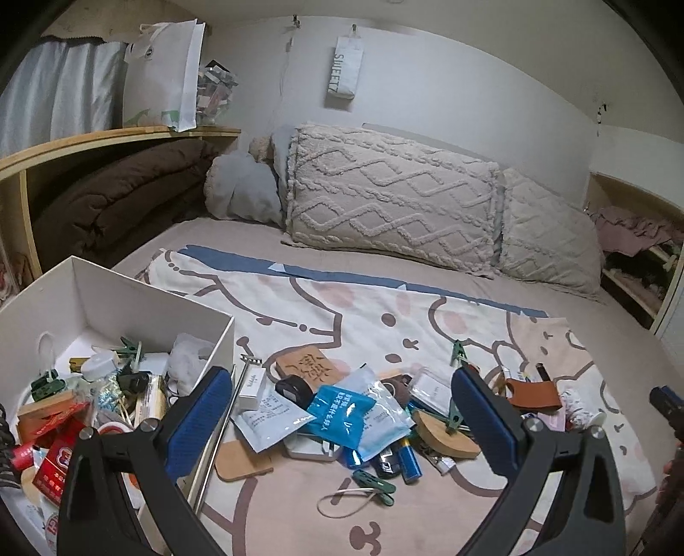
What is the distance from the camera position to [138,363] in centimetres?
21.7

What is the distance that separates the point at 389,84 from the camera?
859mm

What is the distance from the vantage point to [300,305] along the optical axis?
0.436 meters

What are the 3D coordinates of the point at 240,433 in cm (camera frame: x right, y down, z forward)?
(-10.1, 14.3, 22.8)

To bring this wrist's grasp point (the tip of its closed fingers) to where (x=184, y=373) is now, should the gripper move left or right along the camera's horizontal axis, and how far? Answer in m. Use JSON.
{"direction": "left", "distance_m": 0.134}

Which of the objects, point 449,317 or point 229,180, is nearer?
point 449,317

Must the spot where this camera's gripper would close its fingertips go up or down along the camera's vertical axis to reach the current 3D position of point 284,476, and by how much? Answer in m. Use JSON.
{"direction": "down", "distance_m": 0.140}

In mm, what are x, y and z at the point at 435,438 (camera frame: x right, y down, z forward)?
(99, 148, 226)

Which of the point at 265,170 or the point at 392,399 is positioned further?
the point at 265,170

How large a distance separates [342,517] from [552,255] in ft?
3.337

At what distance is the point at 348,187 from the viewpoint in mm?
671

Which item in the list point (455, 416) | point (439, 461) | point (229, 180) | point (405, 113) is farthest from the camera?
point (405, 113)

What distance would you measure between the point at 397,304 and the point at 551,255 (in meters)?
0.750

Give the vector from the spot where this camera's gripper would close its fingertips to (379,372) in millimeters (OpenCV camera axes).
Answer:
(54, 70, 206)

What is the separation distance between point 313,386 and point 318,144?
0.631 m

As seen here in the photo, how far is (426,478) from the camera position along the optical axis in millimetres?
213

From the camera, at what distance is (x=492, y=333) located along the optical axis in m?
0.435

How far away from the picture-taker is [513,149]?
938mm

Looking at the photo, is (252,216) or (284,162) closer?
(284,162)

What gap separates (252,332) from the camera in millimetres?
370

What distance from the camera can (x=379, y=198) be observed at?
0.684 m

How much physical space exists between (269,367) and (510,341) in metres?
0.439

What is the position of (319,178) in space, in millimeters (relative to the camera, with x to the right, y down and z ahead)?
(-51, -312, 661)

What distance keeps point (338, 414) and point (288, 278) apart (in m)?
0.284

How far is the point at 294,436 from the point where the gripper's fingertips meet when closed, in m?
0.156

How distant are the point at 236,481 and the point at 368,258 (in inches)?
24.46

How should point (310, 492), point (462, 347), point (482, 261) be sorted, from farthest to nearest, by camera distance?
point (482, 261) > point (462, 347) > point (310, 492)
